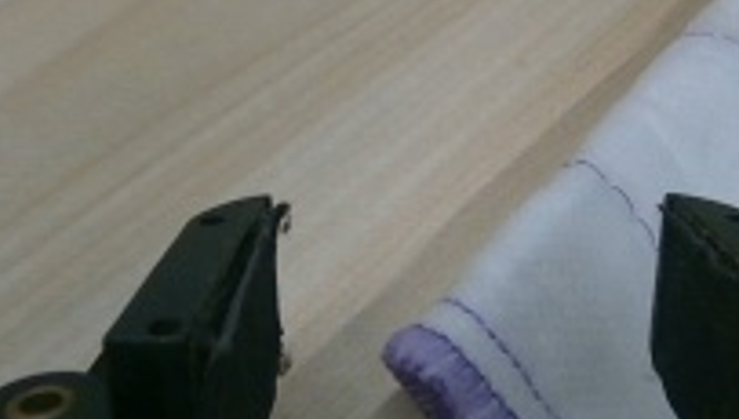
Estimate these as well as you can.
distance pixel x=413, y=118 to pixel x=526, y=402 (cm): 6
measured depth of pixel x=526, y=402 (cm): 10
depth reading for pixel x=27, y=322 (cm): 12
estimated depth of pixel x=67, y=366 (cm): 12
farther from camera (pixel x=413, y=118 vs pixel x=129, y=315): pixel x=413, y=118
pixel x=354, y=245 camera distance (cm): 13
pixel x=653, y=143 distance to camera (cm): 12
